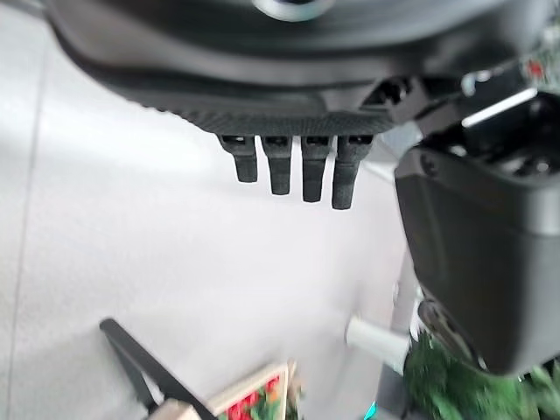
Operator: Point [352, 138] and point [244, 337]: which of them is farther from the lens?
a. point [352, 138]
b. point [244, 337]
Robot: b. point [244, 337]
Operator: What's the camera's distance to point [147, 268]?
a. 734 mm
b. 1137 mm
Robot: a. 734 mm
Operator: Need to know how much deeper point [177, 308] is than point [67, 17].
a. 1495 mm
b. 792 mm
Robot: b. 792 mm
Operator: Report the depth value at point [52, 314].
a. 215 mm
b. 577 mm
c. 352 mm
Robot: b. 577 mm
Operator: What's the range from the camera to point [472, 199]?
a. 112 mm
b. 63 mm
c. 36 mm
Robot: b. 63 mm
